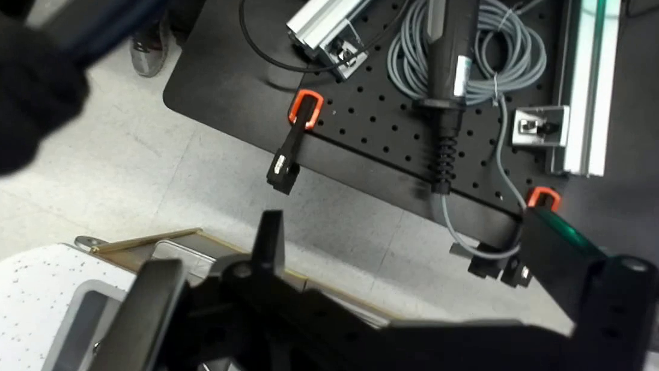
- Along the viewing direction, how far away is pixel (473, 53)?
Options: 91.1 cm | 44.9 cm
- 44.9 cm
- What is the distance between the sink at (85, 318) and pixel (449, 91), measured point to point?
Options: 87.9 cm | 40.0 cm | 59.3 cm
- 59.3 cm
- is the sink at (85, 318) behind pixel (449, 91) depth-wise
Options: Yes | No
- Yes
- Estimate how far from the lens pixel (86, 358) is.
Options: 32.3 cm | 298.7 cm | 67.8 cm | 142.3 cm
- 67.8 cm
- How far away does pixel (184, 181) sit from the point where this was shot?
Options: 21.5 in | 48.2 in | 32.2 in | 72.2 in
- 48.2 in
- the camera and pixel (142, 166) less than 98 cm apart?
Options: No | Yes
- No
